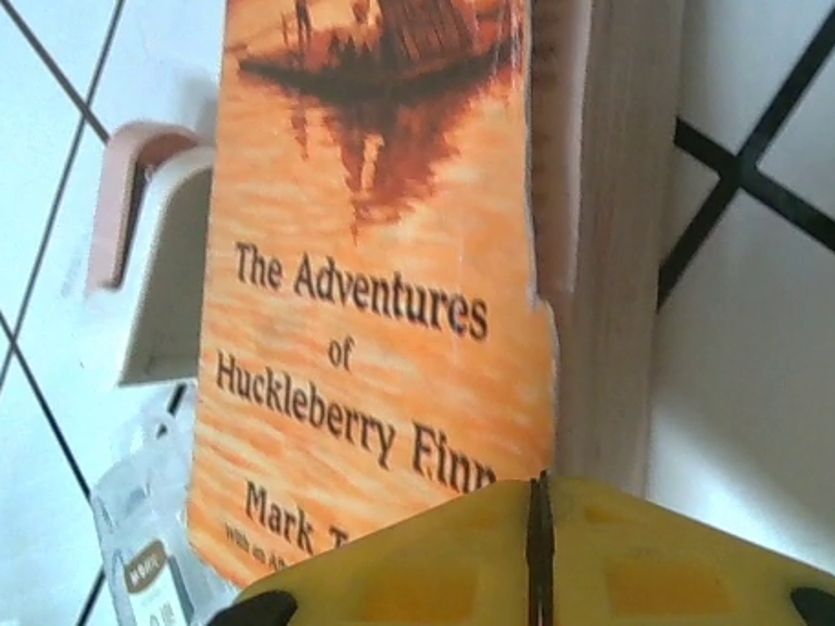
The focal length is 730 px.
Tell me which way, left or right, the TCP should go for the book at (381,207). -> Left
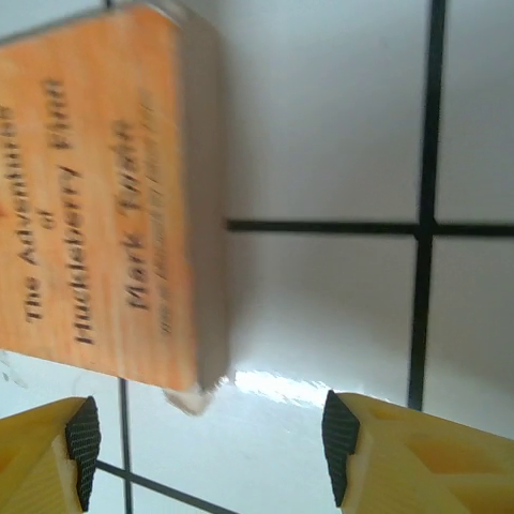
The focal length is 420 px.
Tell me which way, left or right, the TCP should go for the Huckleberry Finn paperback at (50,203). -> Left
